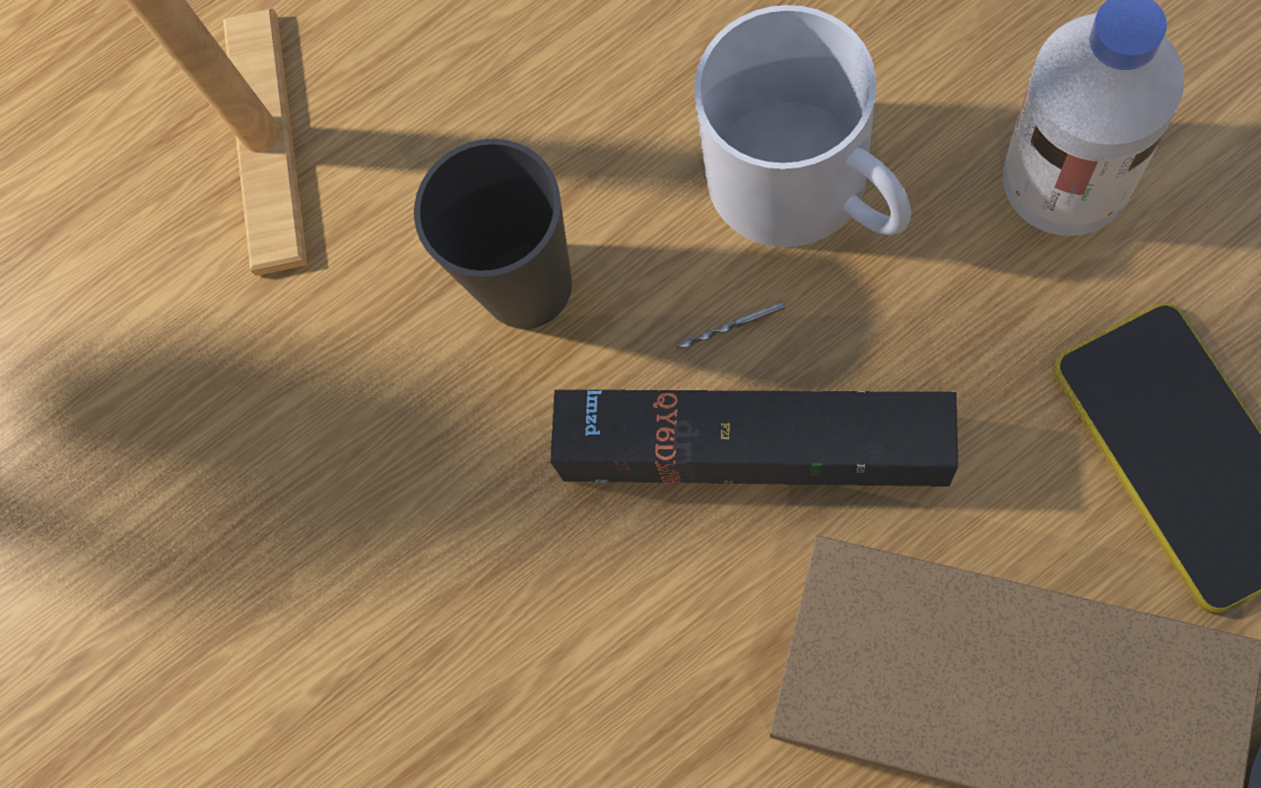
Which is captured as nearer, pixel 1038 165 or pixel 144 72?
pixel 1038 165

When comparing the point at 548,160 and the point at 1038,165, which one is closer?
the point at 1038,165

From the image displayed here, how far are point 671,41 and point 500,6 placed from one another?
0.337 feet

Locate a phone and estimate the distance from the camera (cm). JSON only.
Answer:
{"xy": [1176, 447], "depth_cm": 73.1}

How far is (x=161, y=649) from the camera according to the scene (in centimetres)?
76.8

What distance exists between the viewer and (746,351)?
0.78m

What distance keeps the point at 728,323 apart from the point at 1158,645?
0.868 feet

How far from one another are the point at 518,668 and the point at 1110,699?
0.934 ft

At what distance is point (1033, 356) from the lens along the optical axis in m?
0.76

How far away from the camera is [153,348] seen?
0.82 m

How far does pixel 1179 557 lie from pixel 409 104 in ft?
1.57

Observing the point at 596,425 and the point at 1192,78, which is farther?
the point at 1192,78

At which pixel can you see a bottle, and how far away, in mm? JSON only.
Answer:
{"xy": [1093, 117], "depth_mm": 665}

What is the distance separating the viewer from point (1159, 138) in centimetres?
68.8

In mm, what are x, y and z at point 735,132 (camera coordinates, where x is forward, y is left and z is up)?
(809, -58, 143)

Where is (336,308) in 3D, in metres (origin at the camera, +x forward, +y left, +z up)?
(0.811, 0.161, 0.047)

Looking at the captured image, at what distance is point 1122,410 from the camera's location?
0.74m

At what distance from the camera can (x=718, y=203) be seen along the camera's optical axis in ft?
2.58

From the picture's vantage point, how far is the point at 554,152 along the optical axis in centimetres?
82.2
